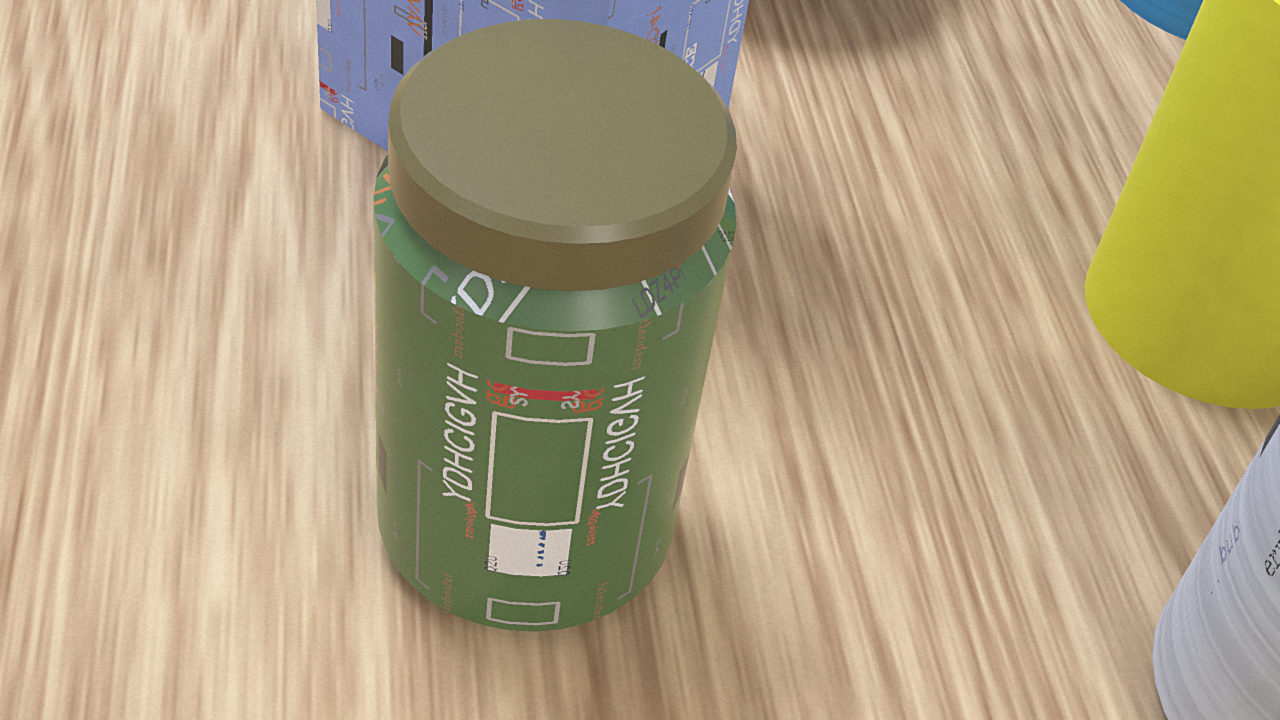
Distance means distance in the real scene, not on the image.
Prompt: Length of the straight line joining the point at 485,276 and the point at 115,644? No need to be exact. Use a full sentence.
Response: A string stretched from the point at 485,276 to the point at 115,644 would measure 13 centimeters.

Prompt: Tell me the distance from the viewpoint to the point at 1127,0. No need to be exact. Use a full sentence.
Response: The point at 1127,0 has a depth from the camera of 55 centimeters.

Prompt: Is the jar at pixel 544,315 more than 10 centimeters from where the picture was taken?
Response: Yes

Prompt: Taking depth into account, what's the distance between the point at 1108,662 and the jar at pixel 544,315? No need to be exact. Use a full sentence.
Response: The actual distance between the point at 1108,662 and the jar at pixel 544,315 is close to 17 centimeters.

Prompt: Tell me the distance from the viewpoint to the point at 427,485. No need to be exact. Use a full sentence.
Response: The camera is separated from the point at 427,485 by 32 centimeters.

